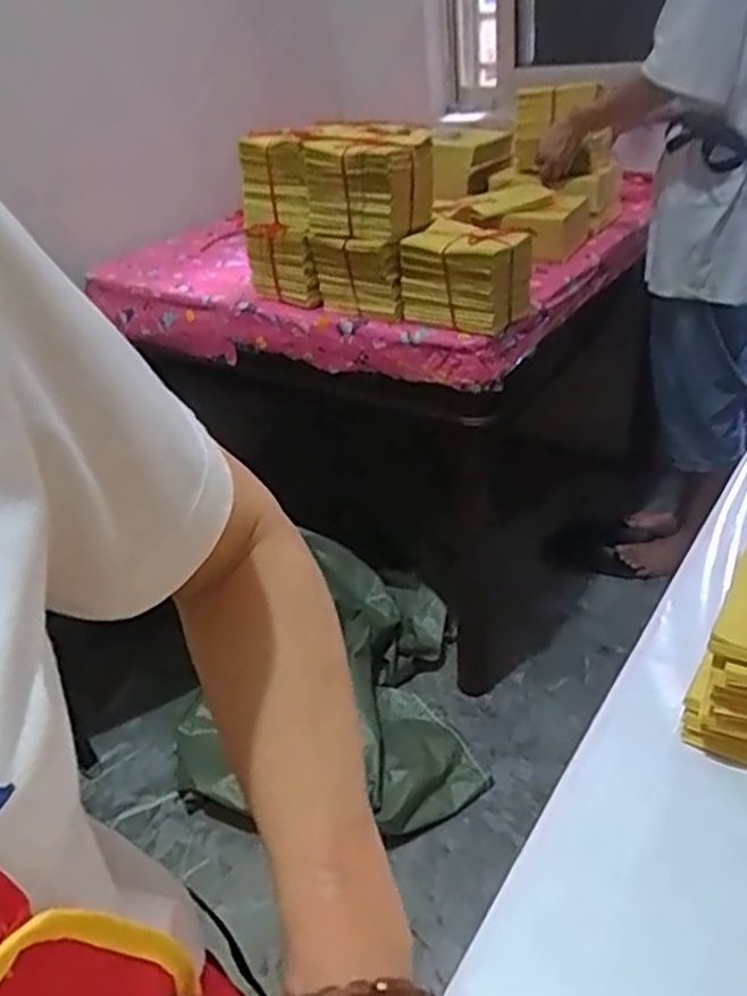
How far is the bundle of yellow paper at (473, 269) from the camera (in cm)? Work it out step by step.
Endpoints: (400, 276), (530, 276)
Real size ~ 20.0 cm
Apparent size = 530 - 400 = 130 px
Focal length ~ 770 px
Distance from the camera = focal length * real size / apparent size = 770 * 20.0 / 130 = 118.5 cm
